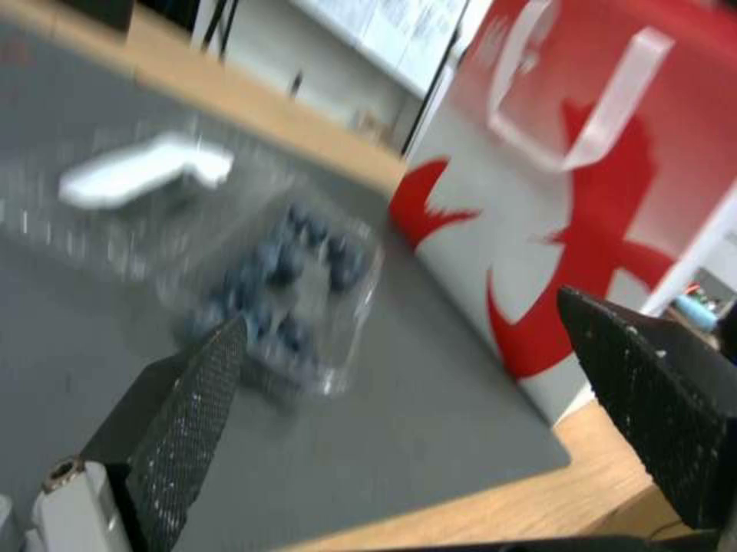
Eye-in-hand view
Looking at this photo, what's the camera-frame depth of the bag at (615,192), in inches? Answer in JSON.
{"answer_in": 12.9}
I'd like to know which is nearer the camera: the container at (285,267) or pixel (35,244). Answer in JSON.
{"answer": "pixel (35,244)"}
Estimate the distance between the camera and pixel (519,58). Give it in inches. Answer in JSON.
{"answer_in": 15.1}
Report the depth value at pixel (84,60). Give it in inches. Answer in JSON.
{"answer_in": 13.2}
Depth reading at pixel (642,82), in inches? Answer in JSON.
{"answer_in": 11.4}
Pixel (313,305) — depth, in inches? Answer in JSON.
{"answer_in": 11.1}
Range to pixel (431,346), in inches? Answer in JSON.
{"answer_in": 13.5}
